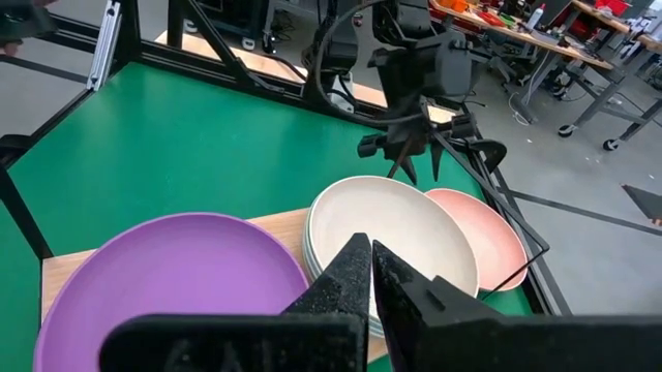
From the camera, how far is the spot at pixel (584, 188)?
About 2.72 m

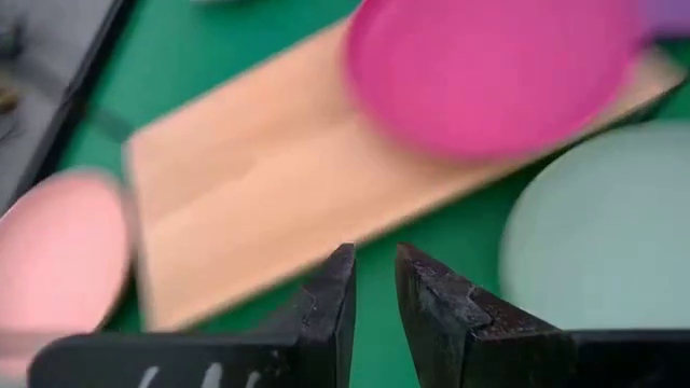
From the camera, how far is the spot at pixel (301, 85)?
About 0.31 m

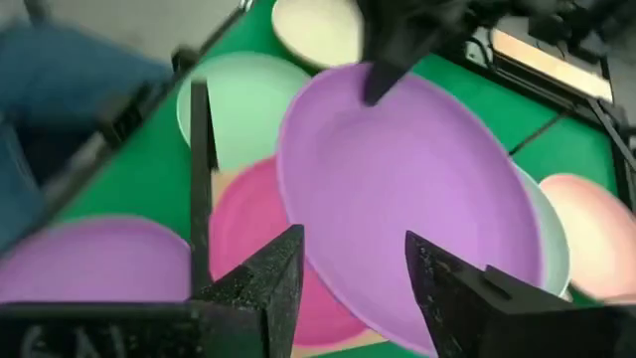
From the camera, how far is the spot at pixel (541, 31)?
About 2.48 m

